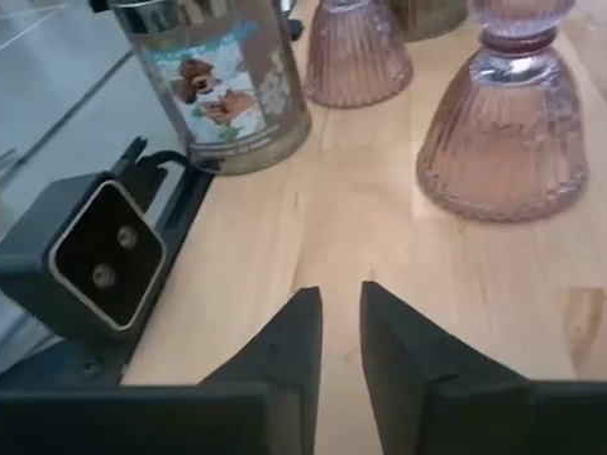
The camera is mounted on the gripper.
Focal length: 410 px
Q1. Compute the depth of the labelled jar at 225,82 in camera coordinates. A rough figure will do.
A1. 19 centimeters

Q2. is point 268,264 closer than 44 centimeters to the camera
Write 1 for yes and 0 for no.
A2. 1

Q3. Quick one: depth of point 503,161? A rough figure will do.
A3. 15 centimeters

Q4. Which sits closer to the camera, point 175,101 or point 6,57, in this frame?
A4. Point 175,101

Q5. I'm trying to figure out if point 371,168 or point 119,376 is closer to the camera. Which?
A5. Point 119,376

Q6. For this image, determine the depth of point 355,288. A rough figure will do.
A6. 16 centimeters

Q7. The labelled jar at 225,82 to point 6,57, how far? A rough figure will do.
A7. 395 centimeters

